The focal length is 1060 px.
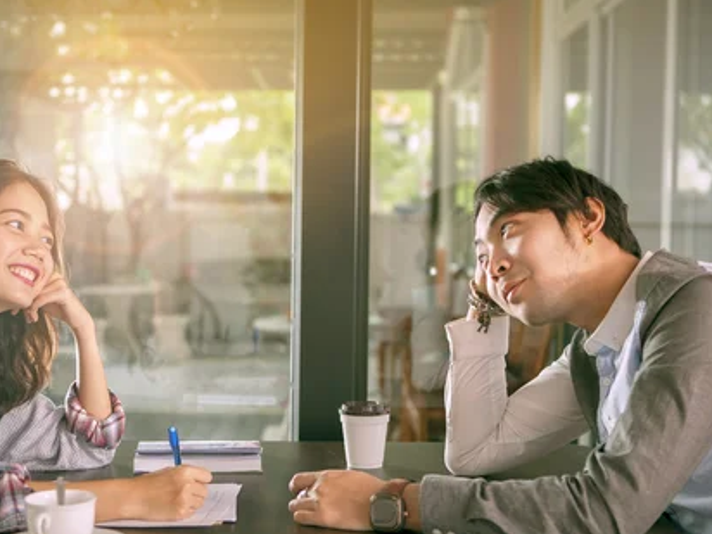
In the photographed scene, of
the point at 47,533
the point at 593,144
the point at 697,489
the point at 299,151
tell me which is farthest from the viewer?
the point at 593,144

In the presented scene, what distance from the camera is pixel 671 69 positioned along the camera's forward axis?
3.32 m

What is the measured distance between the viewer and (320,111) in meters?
2.48

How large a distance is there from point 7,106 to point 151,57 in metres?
0.43

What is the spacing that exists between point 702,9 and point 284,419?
1666 mm

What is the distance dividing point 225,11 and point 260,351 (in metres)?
0.99

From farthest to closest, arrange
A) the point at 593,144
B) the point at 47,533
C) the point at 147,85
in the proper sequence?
1. the point at 593,144
2. the point at 147,85
3. the point at 47,533

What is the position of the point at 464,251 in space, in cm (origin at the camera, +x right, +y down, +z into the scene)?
(34, -5, 336)

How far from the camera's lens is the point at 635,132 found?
3503 mm

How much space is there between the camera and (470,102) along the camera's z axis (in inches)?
151

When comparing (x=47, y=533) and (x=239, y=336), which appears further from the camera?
(x=239, y=336)

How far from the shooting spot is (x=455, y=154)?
3776 mm

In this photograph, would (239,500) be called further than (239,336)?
No

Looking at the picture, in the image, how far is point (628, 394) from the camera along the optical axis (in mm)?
1582

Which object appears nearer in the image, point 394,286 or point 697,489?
point 697,489

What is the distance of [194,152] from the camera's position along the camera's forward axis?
3070 millimetres

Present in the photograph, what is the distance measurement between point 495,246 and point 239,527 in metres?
0.66

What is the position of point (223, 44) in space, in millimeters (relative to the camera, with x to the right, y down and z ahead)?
(-382, -643, 3047)

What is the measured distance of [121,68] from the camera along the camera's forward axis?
301 cm

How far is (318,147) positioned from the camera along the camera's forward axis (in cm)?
248

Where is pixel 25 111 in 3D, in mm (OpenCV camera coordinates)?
(-913, -430, 2879)

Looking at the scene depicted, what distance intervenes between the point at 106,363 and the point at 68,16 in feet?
3.30

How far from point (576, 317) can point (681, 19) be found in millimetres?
1721
